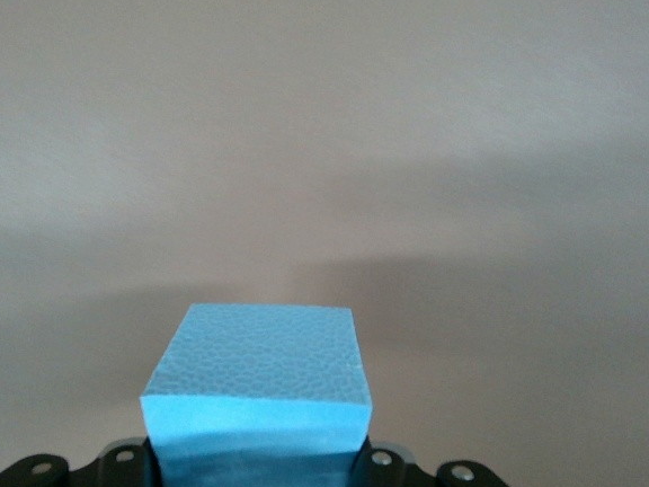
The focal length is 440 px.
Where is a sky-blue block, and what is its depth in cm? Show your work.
Location: (257, 398)
Edges: (144, 420), (369, 420)
Apparent size = 369 - 144 = 225 px
Physical size ~ 5.9 cm
Distance = focal length * physical size / apparent size = 440 * 5.9 / 225 = 11.5 cm
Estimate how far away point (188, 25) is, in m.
0.244
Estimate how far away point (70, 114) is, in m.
0.253
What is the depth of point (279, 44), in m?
0.247
